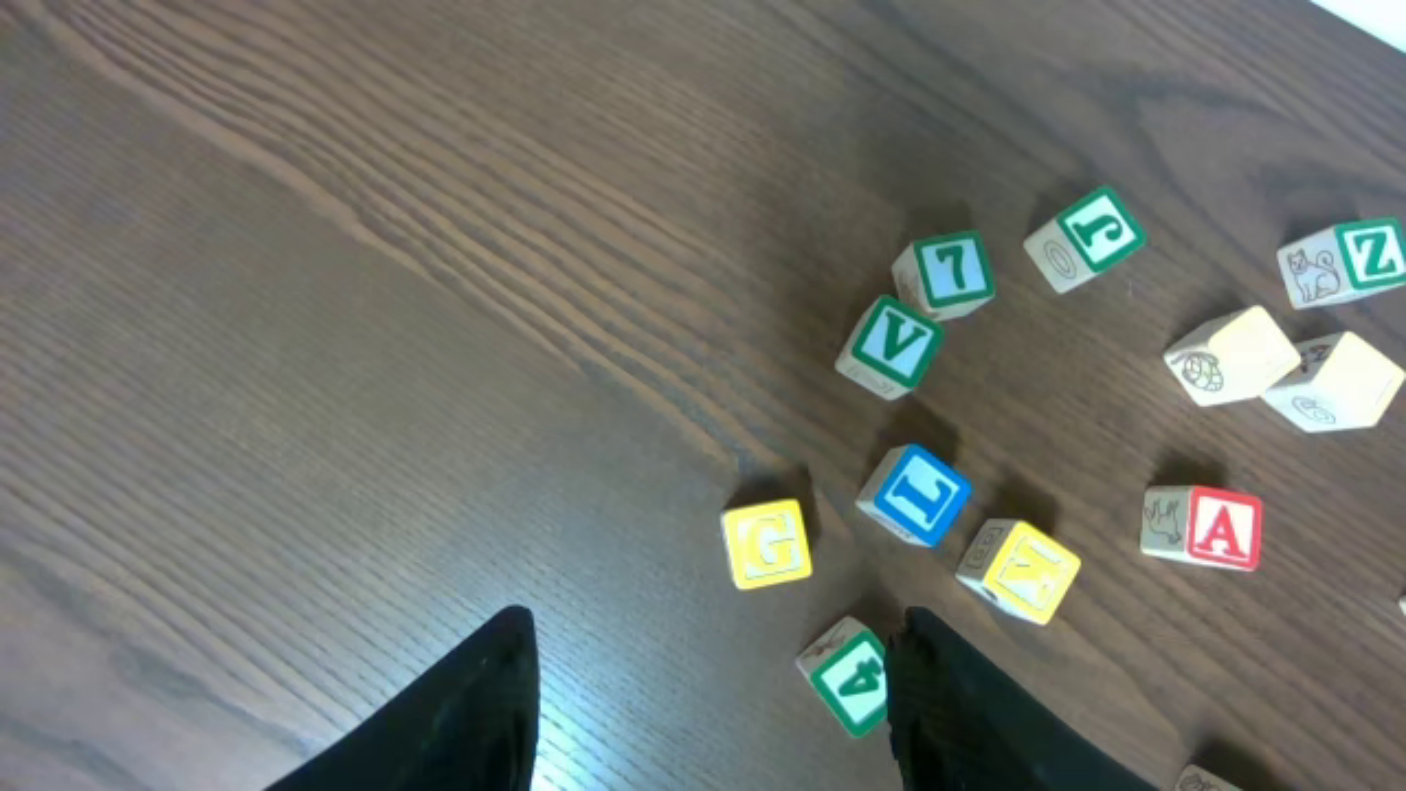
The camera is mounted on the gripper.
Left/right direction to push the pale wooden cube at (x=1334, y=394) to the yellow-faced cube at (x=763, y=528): left.
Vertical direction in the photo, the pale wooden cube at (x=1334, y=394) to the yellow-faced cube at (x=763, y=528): down.
